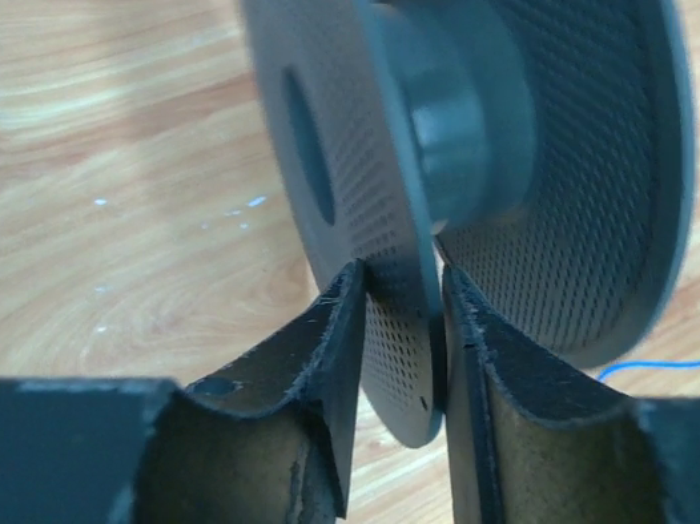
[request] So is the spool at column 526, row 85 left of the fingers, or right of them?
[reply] Right!
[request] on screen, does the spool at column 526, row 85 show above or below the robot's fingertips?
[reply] In the shot, the spool at column 526, row 85 is above the robot's fingertips.
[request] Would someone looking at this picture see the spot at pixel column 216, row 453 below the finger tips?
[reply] Yes.
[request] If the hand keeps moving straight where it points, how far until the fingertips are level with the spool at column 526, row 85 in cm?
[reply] That'd be 4.2 cm.
